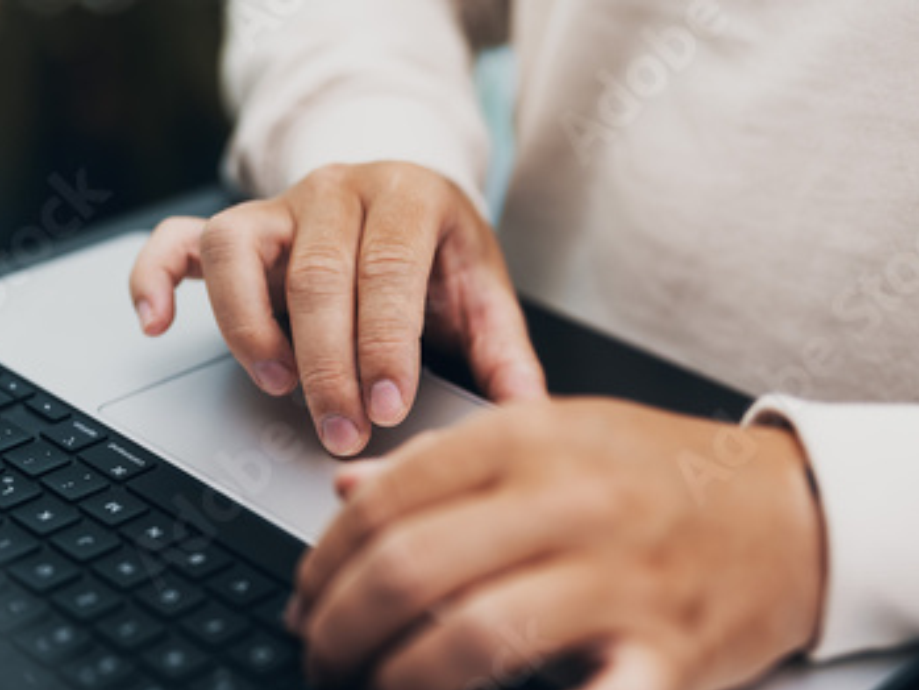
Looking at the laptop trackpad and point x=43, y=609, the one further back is the laptop trackpad.
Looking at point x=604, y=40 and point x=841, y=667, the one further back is point x=604, y=40.
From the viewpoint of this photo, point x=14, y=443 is 56.1 cm away.
